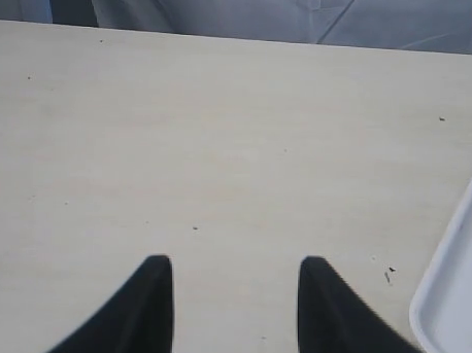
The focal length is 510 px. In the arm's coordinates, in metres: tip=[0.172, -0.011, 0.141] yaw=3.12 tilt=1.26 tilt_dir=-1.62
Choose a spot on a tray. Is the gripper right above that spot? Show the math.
Tray: at (450, 283)
Where the gripper would land: below the image
Error right in the image ~ 0.148 m
Error up in the image ~ 0.126 m
Image right, in the arm's axes = (cos(yaw), sin(yaw)) = (cos(3.12), sin(3.12)) = (-1.000, 0.022)
Image up, in the arm's axes = (-sin(yaw), cos(yaw)) = (-0.022, -1.000)
Move = error right * image right + error up * image up = 0.148 * (-1.000, 0.022) + 0.126 * (-0.022, -1.000) = (-0.151, -0.123) m
Goal = tip + move = (0.172, -0.011) + (-0.151, -0.123) = (0.021, -0.134) m
Distance to move = sqrt((-0.151)**2 + (-0.123)**2) = 0.195 m
Lined up (within 0.02 m)? 0.195 >= 0.02, so no
